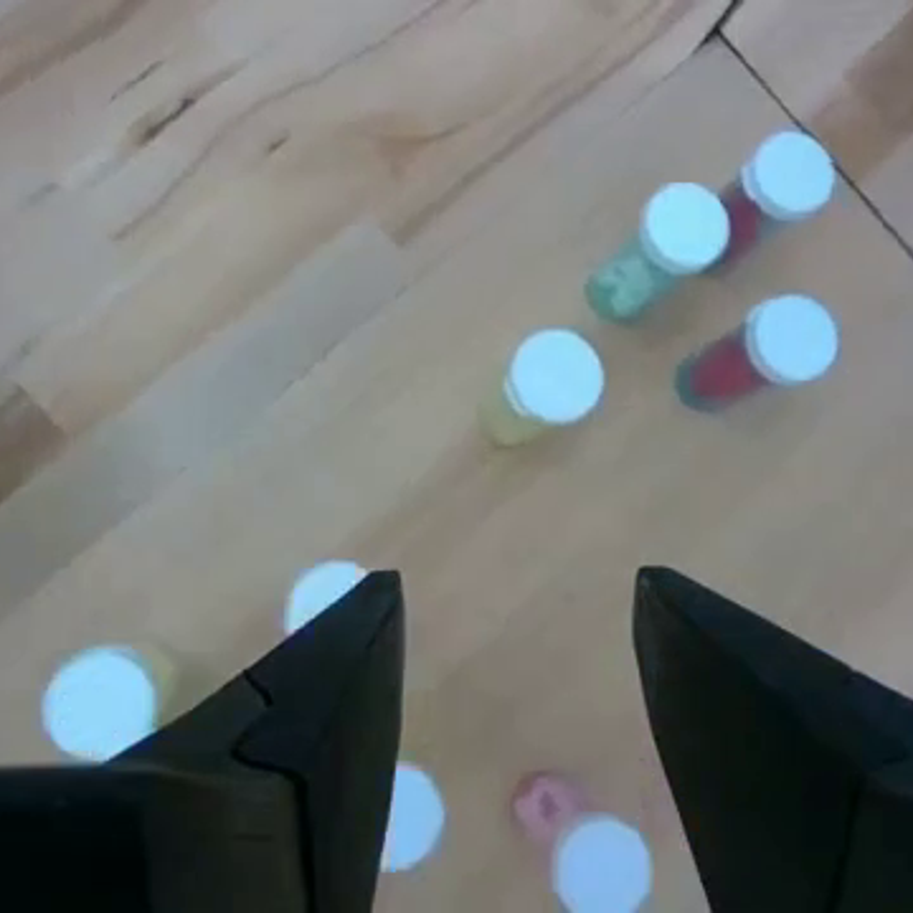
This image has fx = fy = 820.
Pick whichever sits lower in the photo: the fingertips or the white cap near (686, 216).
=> the fingertips
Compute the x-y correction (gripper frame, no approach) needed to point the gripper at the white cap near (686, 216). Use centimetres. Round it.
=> 6 right, then 4 up
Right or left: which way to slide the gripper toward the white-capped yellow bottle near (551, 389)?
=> right
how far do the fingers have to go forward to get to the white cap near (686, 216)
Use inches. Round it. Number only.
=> 6
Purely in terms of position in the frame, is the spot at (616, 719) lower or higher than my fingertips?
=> lower
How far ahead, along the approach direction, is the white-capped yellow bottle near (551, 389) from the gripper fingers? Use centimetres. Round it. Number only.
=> 13
